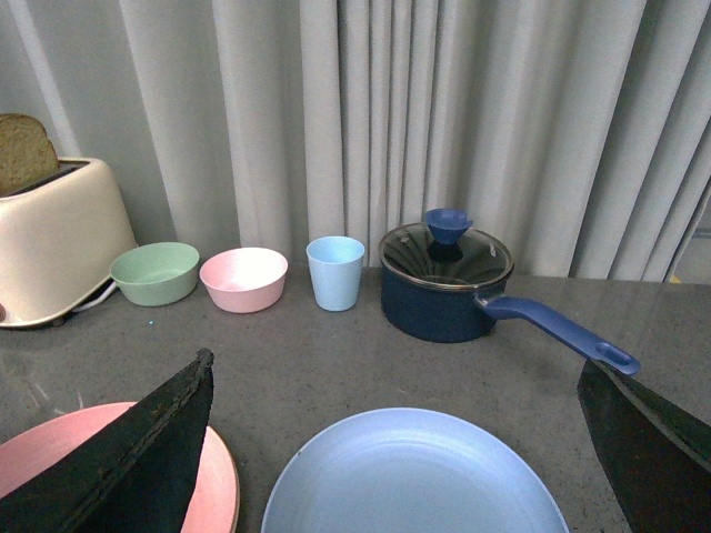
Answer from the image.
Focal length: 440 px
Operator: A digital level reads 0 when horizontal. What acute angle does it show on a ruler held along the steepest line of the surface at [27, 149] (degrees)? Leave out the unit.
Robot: 85
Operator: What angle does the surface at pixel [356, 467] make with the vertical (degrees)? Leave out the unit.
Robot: 75
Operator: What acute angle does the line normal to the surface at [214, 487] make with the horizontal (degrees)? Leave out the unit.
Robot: 61
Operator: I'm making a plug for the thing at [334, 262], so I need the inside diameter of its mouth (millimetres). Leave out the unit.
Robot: 77
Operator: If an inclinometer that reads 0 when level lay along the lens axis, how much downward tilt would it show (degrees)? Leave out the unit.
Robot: 29
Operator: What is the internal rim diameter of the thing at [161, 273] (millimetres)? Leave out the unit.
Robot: 112
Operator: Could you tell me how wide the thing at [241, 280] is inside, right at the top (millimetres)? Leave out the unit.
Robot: 115
